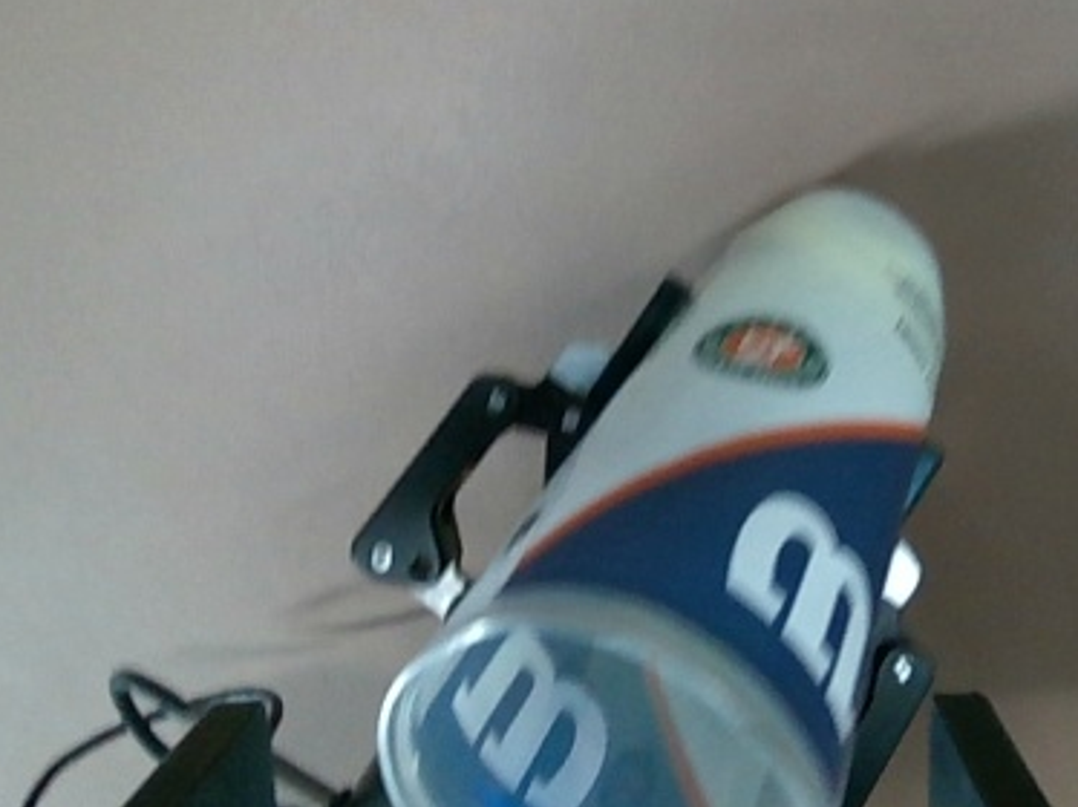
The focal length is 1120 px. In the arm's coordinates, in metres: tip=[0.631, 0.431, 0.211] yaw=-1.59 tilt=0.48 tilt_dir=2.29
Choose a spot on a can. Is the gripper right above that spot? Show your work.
Can: at (742, 508)
Where the gripper would land: (616, 691)
Offset right in the image ≈ 0.013 m
Offset up in the image ≈ 0.021 m
Image right, in the arm's axes = (cos(yaw), sin(yaw)) = (cos(-1.59), sin(-1.59)) = (-0.019, -1.000)
Image up, in the arm's axes = (-sin(yaw), cos(yaw)) = (1.000, -0.019)
Move = offset right × image right + offset up × image up = 0.013 × (-0.019, -1.000) + 0.021 × (1.000, -0.019) = (0.021, -0.013) m
Goal = tip + move = (0.631, 0.431) + (0.021, -0.013) = (0.652, 0.418) m
Distance to move = √(0.021² + (-0.013)²) = 0.025 m
Lined up (within 0.02 m)? 0.025 ≥ 0.02, so no
